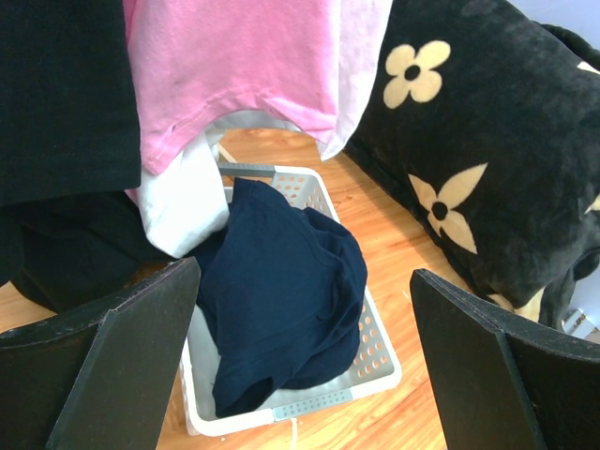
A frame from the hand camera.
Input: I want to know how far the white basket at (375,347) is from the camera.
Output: About 397 millimetres
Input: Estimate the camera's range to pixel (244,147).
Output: About 611 millimetres
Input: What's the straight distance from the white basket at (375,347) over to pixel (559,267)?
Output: About 314 millimetres
